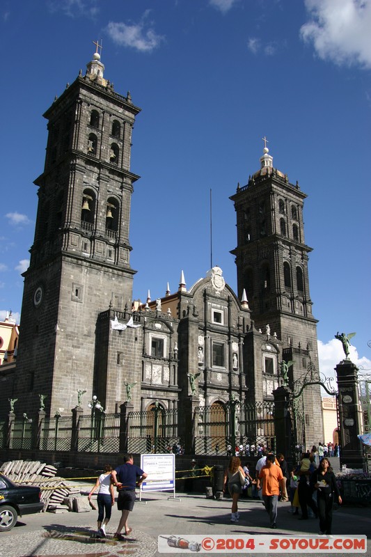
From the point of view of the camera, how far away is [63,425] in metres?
27.8

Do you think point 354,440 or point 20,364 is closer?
point 354,440

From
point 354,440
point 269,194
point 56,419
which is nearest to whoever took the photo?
point 354,440

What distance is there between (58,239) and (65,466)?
1563 cm

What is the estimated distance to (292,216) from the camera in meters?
50.8

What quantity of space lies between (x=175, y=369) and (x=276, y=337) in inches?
463

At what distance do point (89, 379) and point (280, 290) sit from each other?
67.8 feet

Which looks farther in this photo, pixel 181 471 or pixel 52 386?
pixel 52 386

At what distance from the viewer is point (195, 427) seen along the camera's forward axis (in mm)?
20219

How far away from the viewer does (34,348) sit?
33.4 m

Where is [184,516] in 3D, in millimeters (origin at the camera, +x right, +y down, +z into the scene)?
(-34, 5813, 12523)

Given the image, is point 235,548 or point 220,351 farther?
point 220,351

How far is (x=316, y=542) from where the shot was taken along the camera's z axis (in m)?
8.83

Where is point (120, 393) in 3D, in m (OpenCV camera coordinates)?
(-3.98, 7.08, 31.48)

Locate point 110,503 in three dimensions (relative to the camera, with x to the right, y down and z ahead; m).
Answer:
(-1.46, 4.37, 9.93)

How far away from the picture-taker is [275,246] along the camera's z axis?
47.1m

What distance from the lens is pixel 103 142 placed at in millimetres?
38250

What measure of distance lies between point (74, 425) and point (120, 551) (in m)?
17.6

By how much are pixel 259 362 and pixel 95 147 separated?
820 inches

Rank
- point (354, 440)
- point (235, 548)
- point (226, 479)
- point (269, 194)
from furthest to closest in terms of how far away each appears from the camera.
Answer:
point (269, 194) → point (354, 440) → point (226, 479) → point (235, 548)

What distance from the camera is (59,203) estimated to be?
3756cm

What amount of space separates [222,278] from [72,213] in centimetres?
1338

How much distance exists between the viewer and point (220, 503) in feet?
50.4
